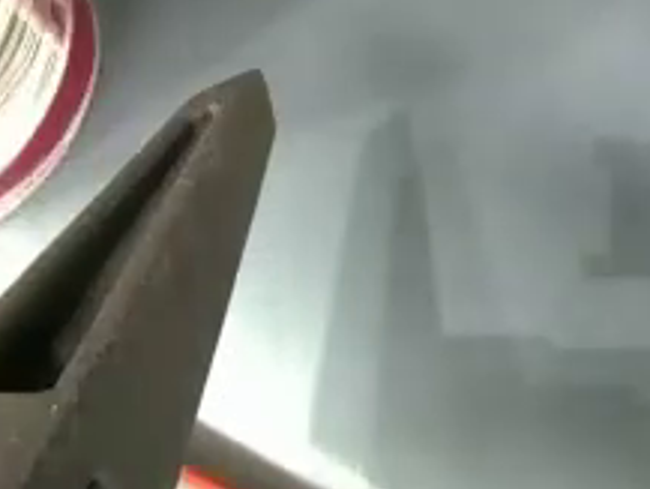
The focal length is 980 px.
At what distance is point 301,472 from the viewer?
0.167 metres

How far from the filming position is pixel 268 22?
0.615ft

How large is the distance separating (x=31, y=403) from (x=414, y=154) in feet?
0.343

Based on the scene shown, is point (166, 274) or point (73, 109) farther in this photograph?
point (73, 109)

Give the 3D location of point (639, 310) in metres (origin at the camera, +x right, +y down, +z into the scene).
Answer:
(0.055, 0.012, 0.167)

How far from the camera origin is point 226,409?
0.171 metres

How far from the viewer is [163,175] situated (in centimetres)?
11.1

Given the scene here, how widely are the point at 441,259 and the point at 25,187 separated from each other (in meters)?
0.070

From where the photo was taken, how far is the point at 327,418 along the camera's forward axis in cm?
16.9

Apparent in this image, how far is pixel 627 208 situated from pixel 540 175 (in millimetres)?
17

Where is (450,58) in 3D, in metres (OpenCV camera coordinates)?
(0.024, -0.034, 0.182)

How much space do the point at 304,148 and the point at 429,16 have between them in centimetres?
3.5

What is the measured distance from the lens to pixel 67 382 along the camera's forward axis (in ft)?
0.284

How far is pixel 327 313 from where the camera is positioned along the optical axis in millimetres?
173

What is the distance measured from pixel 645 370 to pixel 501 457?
1.12 inches

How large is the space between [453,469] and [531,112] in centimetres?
6.4

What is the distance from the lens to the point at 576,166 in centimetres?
17.5

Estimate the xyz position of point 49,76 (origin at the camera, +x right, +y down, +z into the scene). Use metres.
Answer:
(-0.042, -0.027, 0.170)

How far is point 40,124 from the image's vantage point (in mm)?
173

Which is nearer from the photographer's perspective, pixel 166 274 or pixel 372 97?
pixel 166 274

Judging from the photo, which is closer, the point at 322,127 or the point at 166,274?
the point at 166,274
